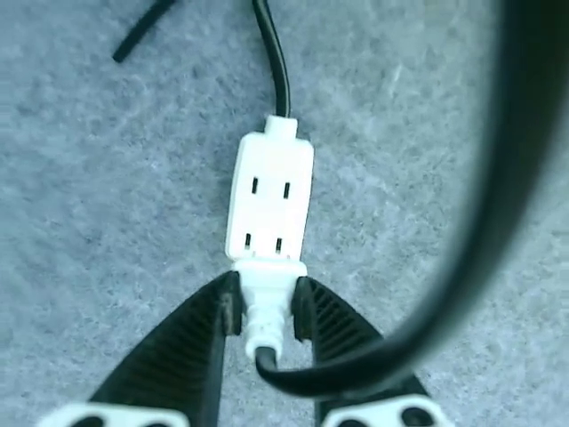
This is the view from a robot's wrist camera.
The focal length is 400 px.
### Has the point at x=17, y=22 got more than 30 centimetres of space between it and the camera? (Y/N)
N

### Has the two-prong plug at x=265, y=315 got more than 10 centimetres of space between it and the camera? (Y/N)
Y

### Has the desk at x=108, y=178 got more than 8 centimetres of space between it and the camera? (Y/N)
Y

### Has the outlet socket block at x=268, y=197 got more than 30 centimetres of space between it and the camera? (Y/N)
N

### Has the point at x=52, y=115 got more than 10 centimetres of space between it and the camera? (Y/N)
Y

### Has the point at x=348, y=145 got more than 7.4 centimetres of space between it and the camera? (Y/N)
Y

